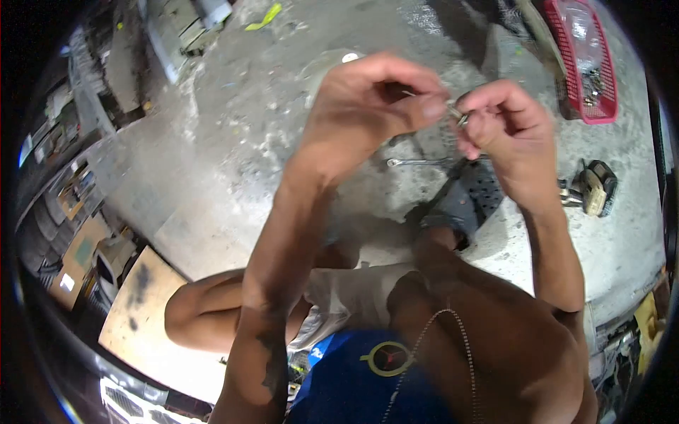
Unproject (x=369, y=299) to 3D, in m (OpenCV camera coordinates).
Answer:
(0.038, 0.132, 0.358)

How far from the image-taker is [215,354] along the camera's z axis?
26.3 cm

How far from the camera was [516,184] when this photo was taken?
130 mm

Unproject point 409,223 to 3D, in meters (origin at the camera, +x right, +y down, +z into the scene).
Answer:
(0.150, 0.002, 0.512)

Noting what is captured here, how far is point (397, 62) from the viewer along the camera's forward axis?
4.54 inches

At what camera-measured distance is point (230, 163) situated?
485mm

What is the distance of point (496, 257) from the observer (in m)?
0.47

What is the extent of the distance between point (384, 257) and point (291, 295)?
370 millimetres

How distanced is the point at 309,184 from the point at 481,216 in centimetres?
33.5

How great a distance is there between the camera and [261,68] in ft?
0.97

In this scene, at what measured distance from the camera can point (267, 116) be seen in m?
0.37

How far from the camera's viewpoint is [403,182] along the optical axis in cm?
41.3

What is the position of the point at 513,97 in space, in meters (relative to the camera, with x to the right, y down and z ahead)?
(0.120, -0.090, 0.102)

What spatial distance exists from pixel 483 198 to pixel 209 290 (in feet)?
1.72

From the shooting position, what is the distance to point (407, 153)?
365 mm
